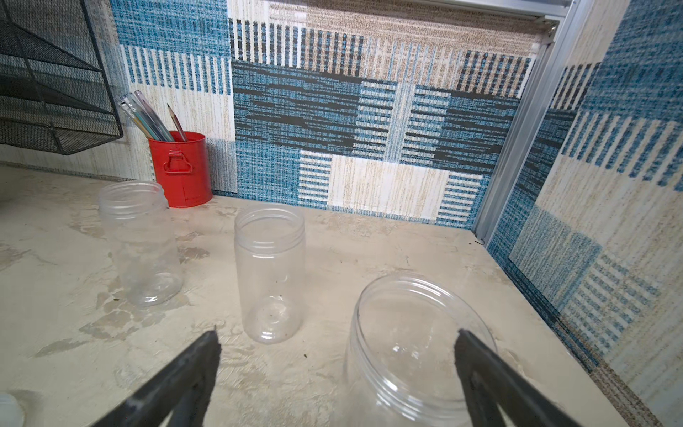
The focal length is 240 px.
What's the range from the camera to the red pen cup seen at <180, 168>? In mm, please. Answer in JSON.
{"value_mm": 429}
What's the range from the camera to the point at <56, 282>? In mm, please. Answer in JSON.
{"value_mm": 279}
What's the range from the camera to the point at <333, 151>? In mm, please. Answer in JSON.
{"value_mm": 516}
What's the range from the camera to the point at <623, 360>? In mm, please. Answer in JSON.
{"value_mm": 276}
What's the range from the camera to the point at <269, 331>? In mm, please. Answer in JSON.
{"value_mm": 240}
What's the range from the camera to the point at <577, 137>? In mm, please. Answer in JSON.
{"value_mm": 358}
